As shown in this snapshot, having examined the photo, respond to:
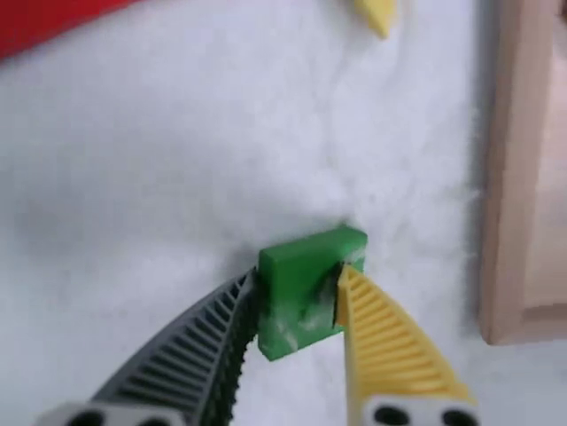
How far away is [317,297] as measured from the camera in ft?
0.419

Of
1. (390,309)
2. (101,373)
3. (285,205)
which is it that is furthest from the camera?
(101,373)

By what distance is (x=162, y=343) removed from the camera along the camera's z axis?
91mm

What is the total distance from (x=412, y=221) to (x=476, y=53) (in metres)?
0.052

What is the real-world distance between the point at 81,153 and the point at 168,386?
0.078m

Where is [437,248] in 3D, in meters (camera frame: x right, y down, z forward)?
(0.051, 0.012, 0.134)

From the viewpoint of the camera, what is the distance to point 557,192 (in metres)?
0.124

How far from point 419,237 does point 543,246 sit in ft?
0.132

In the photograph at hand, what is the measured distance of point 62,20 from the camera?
10.4cm

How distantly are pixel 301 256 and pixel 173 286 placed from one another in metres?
0.050

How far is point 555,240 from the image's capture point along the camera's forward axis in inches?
5.13

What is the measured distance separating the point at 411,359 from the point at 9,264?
13.2 centimetres

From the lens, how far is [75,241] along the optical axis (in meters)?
0.133

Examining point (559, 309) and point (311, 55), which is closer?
point (311, 55)

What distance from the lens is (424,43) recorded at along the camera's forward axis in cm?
11.0

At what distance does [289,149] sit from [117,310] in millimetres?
84

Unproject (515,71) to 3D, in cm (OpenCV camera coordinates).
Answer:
(6.1, -3.8, 10.6)

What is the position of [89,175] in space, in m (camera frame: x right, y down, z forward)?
(-0.060, -0.012, 0.125)

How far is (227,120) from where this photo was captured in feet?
0.388

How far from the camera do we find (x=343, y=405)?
6.30 inches

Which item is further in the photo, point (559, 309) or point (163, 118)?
point (559, 309)

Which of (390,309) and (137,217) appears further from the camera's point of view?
(137,217)

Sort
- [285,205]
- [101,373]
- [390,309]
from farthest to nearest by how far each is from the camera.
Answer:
[101,373], [285,205], [390,309]
